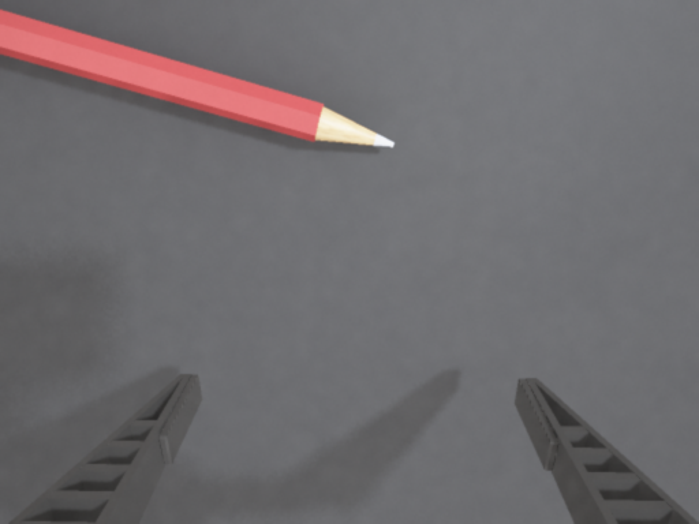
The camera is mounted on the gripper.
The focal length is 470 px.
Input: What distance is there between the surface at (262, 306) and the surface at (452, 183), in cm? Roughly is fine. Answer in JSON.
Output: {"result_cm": 8}
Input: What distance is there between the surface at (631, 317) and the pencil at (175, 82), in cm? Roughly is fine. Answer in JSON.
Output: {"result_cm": 17}
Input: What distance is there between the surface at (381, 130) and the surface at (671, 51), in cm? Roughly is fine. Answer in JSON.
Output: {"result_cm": 8}
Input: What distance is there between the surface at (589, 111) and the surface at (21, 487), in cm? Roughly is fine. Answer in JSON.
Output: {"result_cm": 26}
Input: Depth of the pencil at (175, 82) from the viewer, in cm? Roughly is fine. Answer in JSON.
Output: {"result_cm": 12}
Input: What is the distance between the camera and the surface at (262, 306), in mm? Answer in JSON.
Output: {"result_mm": 165}
